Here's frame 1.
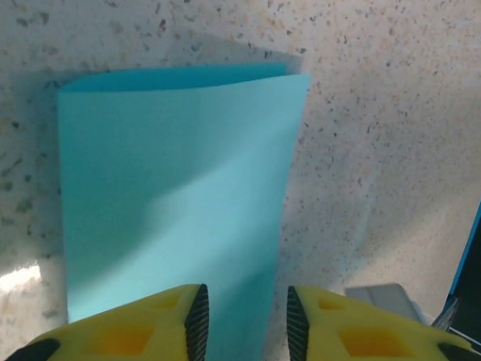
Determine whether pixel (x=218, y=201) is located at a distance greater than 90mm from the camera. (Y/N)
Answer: Y.
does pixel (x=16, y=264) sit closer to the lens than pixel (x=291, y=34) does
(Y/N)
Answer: Y.
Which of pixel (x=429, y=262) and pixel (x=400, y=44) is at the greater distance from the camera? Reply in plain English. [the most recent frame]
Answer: The farther one is pixel (x=429, y=262).
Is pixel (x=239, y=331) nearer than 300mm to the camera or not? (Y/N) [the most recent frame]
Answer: Y.
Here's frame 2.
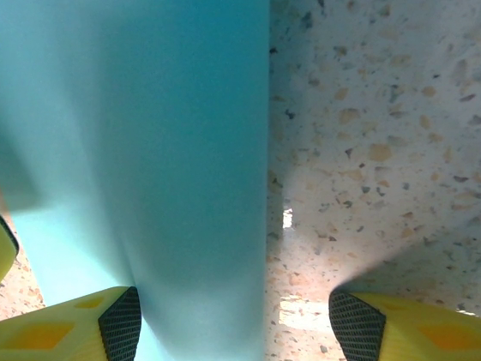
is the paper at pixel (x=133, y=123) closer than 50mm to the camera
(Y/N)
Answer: N.
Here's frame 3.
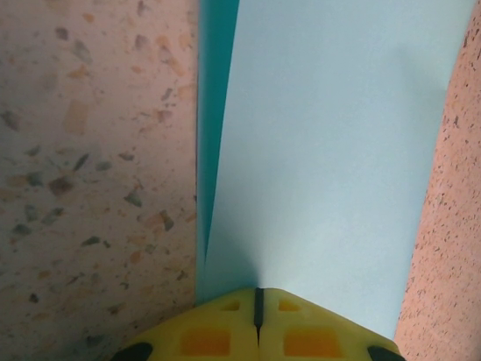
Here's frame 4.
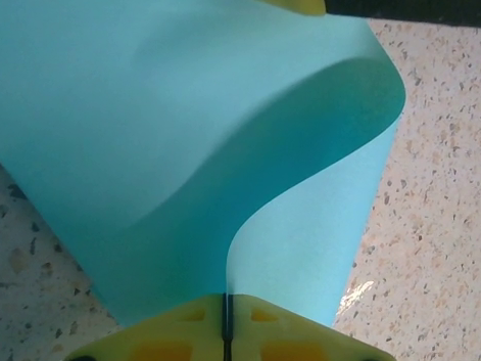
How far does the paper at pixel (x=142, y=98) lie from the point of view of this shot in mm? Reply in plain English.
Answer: It's roughly 90mm from the lens.
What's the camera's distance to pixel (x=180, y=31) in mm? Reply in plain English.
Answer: It's roughly 91mm from the lens.
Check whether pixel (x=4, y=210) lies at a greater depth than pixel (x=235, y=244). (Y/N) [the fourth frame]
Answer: N.
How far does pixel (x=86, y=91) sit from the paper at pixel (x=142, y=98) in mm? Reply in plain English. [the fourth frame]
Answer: Just about 13mm.
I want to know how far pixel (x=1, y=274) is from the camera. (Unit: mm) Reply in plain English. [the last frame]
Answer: The camera is 81mm from pixel (x=1, y=274).
